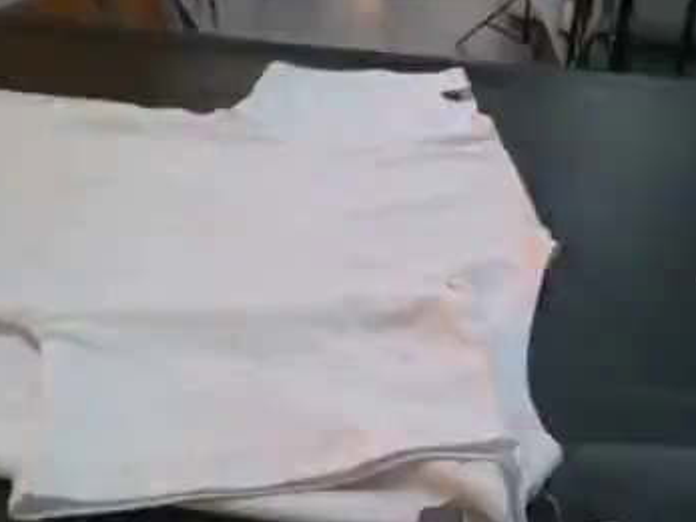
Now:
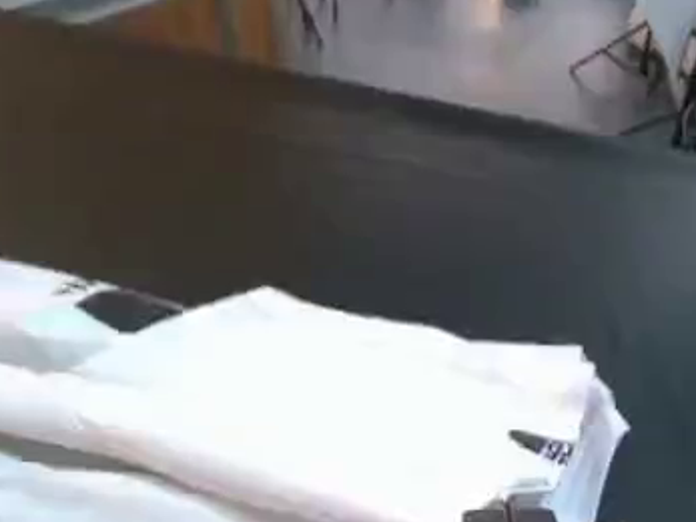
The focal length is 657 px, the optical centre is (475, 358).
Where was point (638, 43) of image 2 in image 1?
[518, 11]
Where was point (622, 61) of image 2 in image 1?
[505, 29]
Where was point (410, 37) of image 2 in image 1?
[291, 23]
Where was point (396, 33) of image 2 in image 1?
[277, 21]
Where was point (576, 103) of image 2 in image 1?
hidden
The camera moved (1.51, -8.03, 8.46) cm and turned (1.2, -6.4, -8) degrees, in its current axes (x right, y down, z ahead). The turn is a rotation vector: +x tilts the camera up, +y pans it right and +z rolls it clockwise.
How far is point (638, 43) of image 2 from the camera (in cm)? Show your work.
In image 1: (518, 11)
Lens distortion: small
Corrected for the turn = (518, 11) rotated by (-1.2, 6.4, 8) degrees = (639, 37)
Disparity in y = 37 - 43 = -6 px, too small to triangulate
Estimated depth ≈ 347.1 cm
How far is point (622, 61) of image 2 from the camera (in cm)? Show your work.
In image 1: (505, 29)
Lens distortion: small
Corrected for the turn = (505, 29) rotated by (-1.2, 6.4, 8) degrees = (623, 54)
Disparity in y = 54 - 61 = -7 px, too small to triangulate
Estimated depth ≈ 358.0 cm
